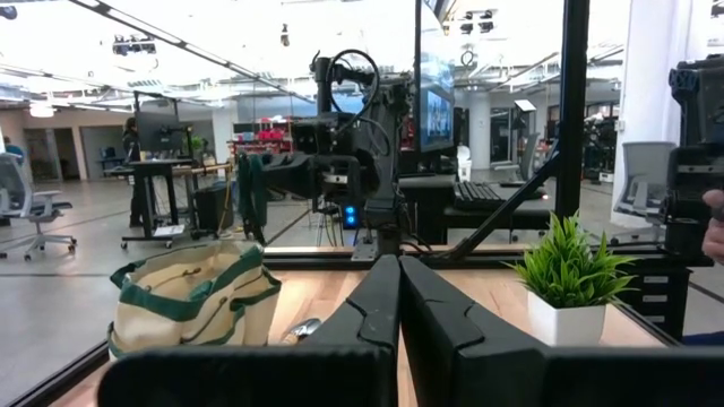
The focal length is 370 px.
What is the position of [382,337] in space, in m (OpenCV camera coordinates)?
(0.003, 0.022, 0.061)

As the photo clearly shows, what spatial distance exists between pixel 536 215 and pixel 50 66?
19.133ft

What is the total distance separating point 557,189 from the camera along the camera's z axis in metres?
0.730

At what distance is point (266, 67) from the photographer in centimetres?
458.0

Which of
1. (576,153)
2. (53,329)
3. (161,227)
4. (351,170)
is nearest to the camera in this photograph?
(351,170)

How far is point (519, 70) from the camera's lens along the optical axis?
170.07 inches

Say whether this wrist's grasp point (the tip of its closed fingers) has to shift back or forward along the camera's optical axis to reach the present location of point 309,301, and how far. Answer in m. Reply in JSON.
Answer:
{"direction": "forward", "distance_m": 0.536}

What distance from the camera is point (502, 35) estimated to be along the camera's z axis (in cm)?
425.5

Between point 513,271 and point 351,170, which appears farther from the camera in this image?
point 513,271

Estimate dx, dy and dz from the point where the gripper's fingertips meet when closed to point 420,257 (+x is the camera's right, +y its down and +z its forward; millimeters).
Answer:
(110, 91, 688)

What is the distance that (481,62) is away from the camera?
4376 mm

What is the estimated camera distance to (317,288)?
69.3 centimetres

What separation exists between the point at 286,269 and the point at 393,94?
16.82 inches

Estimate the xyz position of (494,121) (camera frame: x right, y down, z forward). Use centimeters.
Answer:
(150.3, -98.7, 422.8)

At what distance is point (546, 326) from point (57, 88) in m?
6.091

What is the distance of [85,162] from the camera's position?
4.882 m

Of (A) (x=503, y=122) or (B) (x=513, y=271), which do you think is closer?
(B) (x=513, y=271)

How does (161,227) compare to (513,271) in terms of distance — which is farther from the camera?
(161,227)

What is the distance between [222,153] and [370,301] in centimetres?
507.8

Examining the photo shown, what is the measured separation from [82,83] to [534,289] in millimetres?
5850

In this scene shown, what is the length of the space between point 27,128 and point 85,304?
12.653 ft

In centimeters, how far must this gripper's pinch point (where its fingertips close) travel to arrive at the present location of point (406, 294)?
2.3

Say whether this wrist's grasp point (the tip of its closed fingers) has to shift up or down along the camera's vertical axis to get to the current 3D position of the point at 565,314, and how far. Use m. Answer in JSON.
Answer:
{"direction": "down", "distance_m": 0.113}

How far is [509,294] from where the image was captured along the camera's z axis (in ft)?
2.123

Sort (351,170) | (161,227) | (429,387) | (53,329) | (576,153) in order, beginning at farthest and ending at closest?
1. (161,227)
2. (53,329)
3. (576,153)
4. (351,170)
5. (429,387)

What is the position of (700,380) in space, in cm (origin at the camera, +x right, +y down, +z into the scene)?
(3.3, 1.7, 3.6)

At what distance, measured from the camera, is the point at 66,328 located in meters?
2.079
